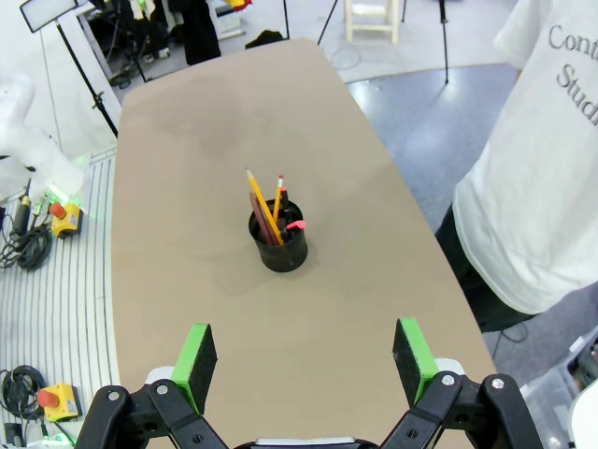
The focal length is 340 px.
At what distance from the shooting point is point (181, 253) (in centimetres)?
60.3

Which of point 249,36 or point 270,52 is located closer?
point 270,52

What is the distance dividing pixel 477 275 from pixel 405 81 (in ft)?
6.47

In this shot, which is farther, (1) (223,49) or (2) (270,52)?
(1) (223,49)

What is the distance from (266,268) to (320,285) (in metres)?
0.10

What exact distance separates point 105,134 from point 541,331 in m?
2.74

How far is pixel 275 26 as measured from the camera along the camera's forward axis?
2725mm

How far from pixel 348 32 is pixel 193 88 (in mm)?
2138

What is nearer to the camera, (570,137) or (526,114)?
(570,137)

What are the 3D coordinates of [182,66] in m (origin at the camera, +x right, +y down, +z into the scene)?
(-0.979, -1.406, 2.509)

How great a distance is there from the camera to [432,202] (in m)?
1.70

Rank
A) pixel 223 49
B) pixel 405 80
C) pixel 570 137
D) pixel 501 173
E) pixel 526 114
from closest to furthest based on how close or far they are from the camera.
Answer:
pixel 570 137 → pixel 526 114 → pixel 501 173 → pixel 405 80 → pixel 223 49

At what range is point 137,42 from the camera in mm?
2471

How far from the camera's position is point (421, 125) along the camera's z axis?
78.21 inches

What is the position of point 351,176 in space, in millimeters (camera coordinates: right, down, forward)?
(103, -112, 650)

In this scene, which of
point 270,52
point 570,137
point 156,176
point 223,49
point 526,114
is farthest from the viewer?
point 223,49

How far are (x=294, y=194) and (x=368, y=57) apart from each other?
88.83 inches

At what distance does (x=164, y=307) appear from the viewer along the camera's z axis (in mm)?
554

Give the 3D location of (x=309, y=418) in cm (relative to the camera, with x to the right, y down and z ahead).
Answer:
(1.6, 27.0, 44.8)

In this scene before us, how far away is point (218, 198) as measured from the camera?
25.77 inches

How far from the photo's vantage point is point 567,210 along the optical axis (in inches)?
14.85

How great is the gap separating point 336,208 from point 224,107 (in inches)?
16.06

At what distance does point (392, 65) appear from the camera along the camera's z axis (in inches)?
91.48
